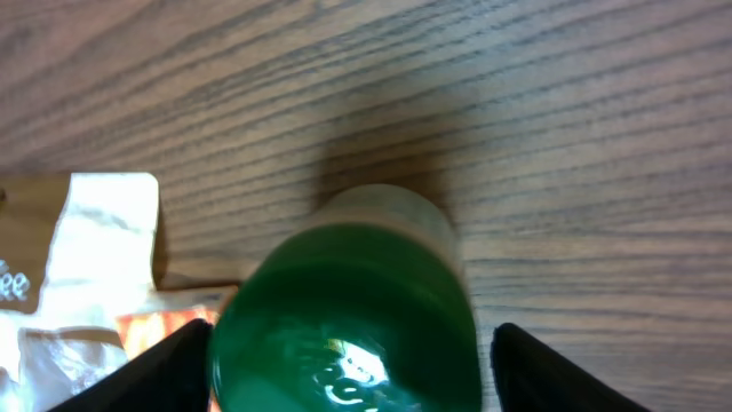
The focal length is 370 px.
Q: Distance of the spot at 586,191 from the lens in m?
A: 0.145
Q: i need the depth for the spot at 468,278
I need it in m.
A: 0.161
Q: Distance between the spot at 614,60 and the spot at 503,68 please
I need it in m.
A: 0.038
